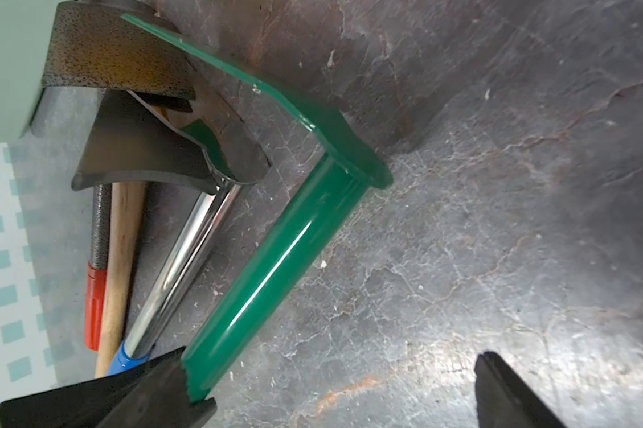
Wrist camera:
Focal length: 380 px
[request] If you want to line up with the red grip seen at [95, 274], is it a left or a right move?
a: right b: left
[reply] b
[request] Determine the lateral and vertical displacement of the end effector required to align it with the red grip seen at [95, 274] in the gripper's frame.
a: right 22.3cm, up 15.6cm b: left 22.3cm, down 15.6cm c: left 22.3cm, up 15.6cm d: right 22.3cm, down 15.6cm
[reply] b
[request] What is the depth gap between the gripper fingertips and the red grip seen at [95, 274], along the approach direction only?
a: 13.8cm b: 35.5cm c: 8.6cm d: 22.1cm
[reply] d
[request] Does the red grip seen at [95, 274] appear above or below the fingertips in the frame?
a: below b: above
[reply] b
